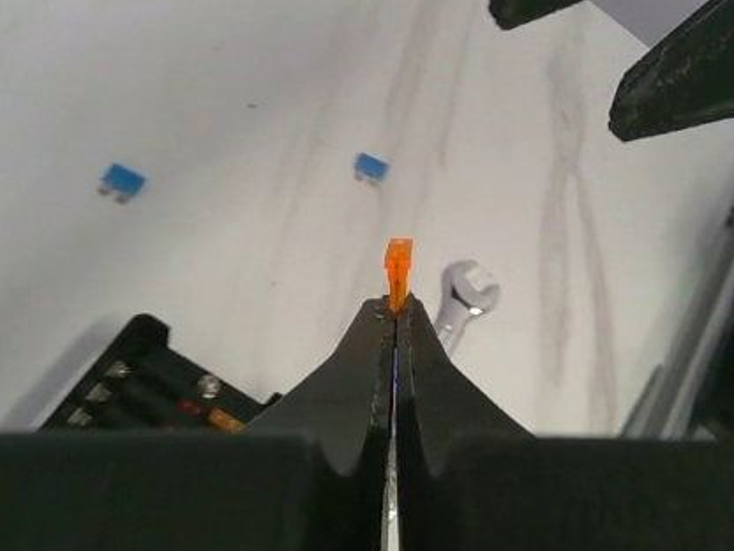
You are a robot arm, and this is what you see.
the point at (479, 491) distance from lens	3.3 cm
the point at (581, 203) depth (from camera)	48.2 cm
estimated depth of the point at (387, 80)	47.8 cm
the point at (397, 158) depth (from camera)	44.3 cm
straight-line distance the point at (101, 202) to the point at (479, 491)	35.8 cm
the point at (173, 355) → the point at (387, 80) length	25.7 cm
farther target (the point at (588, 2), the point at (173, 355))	The point at (588, 2)
